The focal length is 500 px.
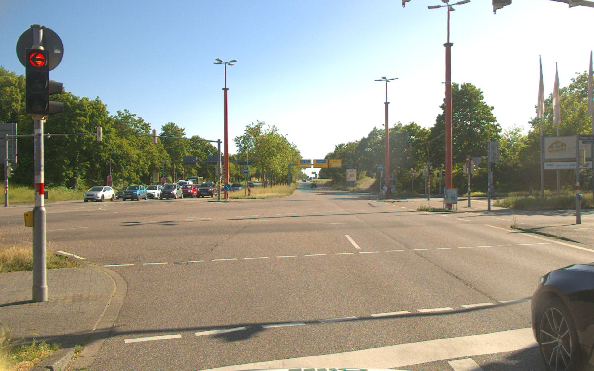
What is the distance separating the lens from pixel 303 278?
8.39 m

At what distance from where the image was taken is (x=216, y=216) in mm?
23176

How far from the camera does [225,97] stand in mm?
47880

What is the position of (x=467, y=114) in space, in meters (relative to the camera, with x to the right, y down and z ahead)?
(21.40, -8.42, 64.60)

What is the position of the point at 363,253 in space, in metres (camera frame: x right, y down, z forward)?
(1.43, 1.57, 11.50)

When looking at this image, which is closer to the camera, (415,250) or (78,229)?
(415,250)

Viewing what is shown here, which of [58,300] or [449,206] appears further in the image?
[449,206]

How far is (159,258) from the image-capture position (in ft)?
34.8

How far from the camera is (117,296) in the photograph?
7071mm

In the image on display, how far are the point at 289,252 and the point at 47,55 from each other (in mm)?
6672

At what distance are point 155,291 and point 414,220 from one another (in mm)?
15267

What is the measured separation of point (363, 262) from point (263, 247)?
10.4 feet

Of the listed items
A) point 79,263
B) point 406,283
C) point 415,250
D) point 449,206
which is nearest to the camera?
point 406,283

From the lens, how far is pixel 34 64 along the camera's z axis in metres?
6.32

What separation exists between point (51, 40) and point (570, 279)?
22.0 ft

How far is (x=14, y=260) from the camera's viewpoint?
30.9 feet

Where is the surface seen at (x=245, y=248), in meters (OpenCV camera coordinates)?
(-1.36, 1.53, 12.10)

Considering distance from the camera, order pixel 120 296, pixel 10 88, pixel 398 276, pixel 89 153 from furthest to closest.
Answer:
pixel 10 88 → pixel 89 153 → pixel 398 276 → pixel 120 296

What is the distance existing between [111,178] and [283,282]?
68103 mm

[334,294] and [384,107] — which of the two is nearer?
[334,294]

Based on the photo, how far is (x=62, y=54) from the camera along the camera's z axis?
670cm

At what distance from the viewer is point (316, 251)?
11806mm

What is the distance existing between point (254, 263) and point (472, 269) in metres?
4.20
